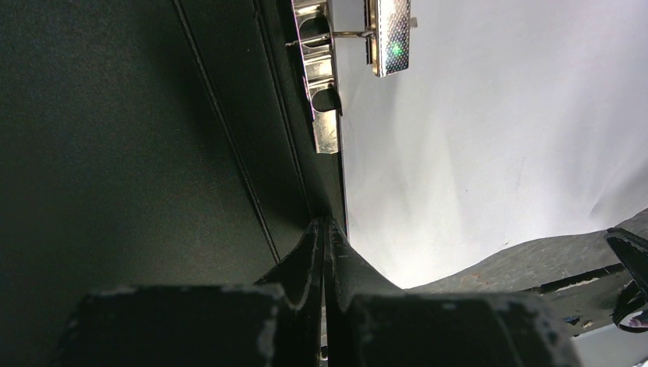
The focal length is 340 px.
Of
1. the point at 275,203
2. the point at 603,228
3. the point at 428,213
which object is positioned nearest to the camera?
the point at 275,203

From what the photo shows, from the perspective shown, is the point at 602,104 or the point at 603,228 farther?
the point at 603,228

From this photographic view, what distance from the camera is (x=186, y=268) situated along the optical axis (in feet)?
0.45

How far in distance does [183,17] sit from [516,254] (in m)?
0.23

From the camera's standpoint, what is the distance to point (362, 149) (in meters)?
0.13

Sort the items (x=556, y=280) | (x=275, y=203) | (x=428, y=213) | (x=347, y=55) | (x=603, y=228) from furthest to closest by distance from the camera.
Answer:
(x=556, y=280) > (x=603, y=228) > (x=428, y=213) > (x=275, y=203) > (x=347, y=55)

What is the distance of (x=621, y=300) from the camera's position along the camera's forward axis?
32.0cm

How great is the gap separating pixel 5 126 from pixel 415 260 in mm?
176

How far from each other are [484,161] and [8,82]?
16.5 centimetres

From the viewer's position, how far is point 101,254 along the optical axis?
120 millimetres

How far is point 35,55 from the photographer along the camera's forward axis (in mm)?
81

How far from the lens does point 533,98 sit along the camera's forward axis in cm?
13.6

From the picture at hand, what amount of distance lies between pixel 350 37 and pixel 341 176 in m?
0.05

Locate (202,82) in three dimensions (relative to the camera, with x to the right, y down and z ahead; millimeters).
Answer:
(-35, -29, 97)

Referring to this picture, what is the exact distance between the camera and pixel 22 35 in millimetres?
78

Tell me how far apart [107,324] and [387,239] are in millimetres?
148

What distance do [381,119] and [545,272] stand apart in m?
0.21

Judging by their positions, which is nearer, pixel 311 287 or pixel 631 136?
pixel 311 287

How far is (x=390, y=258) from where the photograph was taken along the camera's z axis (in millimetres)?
180

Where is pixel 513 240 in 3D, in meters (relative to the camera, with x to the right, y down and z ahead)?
(0.116, 0.035, 0.204)

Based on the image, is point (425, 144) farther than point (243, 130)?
Yes

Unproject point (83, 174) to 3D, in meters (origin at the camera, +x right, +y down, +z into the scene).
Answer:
(-0.072, -0.003, 0.102)

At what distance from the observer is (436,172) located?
0.484 ft
